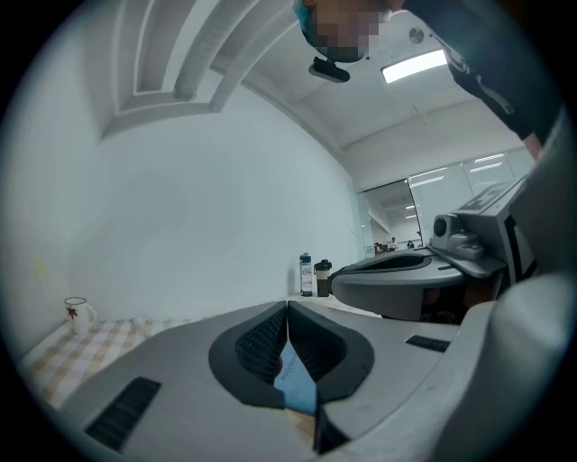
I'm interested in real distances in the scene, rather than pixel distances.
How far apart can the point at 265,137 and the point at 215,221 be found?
756 mm

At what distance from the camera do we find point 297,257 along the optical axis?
0.90 metres

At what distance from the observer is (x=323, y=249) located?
45.57 inches

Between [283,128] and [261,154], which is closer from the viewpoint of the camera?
[261,154]

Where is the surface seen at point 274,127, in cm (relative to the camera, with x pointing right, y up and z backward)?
(-12.8, 87.8, -100.7)

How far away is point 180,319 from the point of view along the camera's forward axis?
14.46 inches

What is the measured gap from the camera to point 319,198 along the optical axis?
1278 mm

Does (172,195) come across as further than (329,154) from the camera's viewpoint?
No

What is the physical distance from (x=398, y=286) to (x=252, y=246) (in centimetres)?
66.1

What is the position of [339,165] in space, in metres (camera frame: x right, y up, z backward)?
(0.829, 1.052, -2.047)

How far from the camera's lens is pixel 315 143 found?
1.52 meters

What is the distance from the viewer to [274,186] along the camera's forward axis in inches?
34.37

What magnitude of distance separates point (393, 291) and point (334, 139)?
339.1 cm

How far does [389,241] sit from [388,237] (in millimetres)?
102

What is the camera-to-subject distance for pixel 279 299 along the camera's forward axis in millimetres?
716

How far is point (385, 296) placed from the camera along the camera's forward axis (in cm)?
8.3

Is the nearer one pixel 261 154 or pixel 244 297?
pixel 244 297

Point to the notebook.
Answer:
[296,383]
